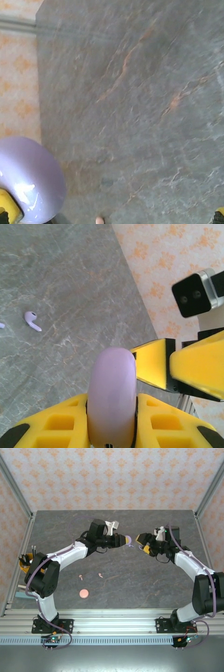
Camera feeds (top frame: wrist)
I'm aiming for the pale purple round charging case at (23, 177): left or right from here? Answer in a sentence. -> In this image, the pale purple round charging case at (23, 177) sits on the gripper's left.
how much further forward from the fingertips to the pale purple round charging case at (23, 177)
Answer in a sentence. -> Only counting the approach direction, the pale purple round charging case at (23, 177) is forward of the fingertip plane by 2.7 cm.
